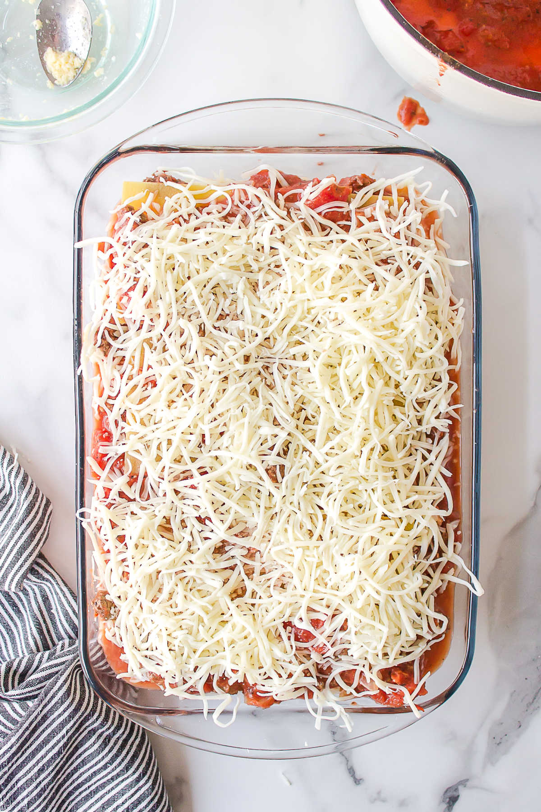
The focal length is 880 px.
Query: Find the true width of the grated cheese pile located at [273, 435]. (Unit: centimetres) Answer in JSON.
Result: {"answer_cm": 19.1}
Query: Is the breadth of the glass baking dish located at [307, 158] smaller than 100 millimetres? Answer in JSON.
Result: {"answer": false}
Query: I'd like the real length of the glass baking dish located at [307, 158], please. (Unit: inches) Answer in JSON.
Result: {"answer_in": 15.4}
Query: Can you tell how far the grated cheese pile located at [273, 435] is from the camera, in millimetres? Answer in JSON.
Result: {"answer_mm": 482}
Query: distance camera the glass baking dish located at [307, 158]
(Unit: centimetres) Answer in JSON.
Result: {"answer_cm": 53.3}
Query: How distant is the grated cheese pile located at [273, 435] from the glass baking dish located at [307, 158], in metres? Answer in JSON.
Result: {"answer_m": 0.175}
